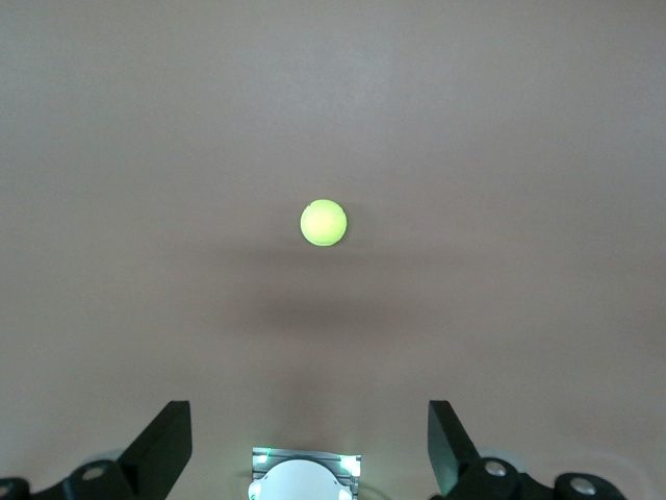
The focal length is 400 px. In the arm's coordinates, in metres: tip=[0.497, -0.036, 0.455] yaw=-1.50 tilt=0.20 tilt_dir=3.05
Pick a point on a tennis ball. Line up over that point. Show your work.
Tennis ball: pixel (323, 219)
Spot straight below the gripper: (337, 216)
Error right in the image ≈ -0.020 m
Error up in the image ≈ -0.003 m
Image right, in the arm's axes = (cos(yaw), sin(yaw)) = (cos(-1.50), sin(-1.50)) = (0.071, -0.997)
Image up, in the arm's axes = (-sin(yaw), cos(yaw)) = (0.997, 0.071)
Move = error right · image right + error up · image up = -0.020 · (0.071, -0.997) + (-0.003) · (0.997, 0.071) = (-0.004, 0.020) m
Target = tip + move = (0.497, -0.036) + (-0.004, 0.020) = (0.493, -0.016) m
Length of the move = √((-0.004)² + 0.020²) = 0.02040 m
Lined up already (within 0.02 m)? 0.02040 ≥ 0.02, so no
